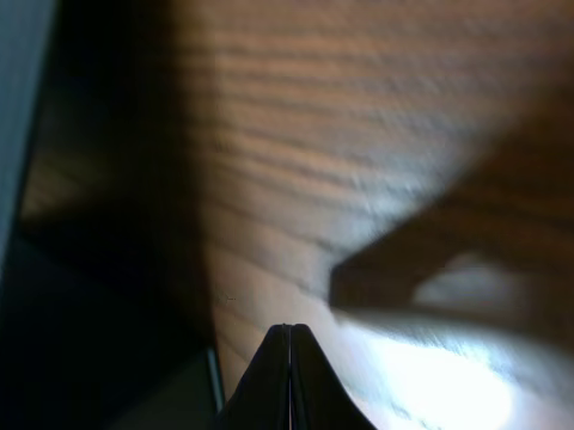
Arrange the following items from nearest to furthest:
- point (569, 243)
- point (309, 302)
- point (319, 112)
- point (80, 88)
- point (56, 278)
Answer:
point (569, 243)
point (319, 112)
point (309, 302)
point (80, 88)
point (56, 278)

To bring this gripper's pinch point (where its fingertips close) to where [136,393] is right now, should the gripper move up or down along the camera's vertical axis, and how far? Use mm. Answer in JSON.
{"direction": "down", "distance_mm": 22}

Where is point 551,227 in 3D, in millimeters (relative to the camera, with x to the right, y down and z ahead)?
(45, 2, 65)

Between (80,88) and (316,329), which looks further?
(80,88)

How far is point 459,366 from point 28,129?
10.8cm

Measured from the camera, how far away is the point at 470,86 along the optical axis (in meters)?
0.07

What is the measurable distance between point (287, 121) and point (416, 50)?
33 millimetres

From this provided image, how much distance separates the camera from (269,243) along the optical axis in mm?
109

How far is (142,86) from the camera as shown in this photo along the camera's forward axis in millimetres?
119

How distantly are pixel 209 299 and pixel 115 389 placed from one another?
1.60 inches

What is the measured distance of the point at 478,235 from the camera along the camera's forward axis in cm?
7.3

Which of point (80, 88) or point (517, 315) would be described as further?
point (80, 88)

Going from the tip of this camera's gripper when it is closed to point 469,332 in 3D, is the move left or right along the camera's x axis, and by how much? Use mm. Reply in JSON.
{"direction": "right", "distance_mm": 38}

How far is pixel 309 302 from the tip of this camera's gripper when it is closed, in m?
0.02

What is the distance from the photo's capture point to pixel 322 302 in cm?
10.5

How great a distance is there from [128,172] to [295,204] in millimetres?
76

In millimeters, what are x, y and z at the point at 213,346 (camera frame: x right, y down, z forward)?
(-28, 50, 148)

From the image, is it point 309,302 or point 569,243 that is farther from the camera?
point 309,302

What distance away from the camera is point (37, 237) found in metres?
0.23

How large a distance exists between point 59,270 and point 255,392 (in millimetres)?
171

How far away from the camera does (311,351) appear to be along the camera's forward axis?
79 mm

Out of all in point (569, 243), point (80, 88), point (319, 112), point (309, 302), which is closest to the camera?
point (569, 243)

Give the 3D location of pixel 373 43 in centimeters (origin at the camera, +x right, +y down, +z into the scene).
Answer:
(1.6, -3.2, 7.2)

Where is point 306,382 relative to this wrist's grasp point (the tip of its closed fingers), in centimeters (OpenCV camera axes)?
(0.3, -0.5, -2.8)

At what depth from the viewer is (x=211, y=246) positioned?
0.13m

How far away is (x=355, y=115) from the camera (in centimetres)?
8.0
